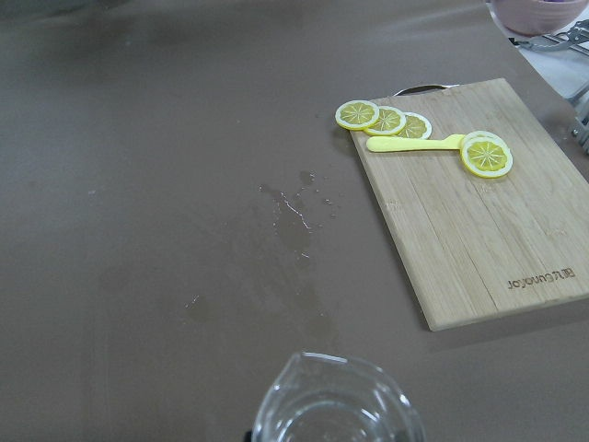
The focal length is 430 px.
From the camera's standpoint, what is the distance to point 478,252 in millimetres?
441

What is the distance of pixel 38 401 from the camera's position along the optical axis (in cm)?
38.5

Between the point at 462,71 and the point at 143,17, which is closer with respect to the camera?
the point at 462,71

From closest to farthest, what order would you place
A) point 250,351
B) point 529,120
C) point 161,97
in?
point 250,351 → point 529,120 → point 161,97

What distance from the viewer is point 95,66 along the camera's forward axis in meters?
0.693

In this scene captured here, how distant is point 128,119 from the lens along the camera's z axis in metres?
0.612

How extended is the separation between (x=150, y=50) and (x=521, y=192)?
609mm

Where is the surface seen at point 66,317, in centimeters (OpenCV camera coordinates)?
(-23.3, 9.9, 43.3)

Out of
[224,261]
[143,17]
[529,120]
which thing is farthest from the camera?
[143,17]

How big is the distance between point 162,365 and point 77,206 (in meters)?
0.239

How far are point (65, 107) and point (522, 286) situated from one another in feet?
2.128

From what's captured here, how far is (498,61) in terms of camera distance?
66.0cm

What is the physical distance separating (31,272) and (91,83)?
33.9 cm

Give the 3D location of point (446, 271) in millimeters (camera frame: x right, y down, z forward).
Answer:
(153, 52, 431)

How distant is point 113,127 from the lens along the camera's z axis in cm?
60.4

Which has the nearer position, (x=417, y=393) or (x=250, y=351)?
(x=417, y=393)

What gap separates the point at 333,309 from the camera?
0.428m

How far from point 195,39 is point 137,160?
0.289 m

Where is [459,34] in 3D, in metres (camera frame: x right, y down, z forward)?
(0.273, -0.308, 0.707)

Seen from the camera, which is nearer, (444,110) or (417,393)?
(417,393)

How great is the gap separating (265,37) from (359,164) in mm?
330

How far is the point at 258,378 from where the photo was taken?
39.1 cm

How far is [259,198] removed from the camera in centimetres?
51.7
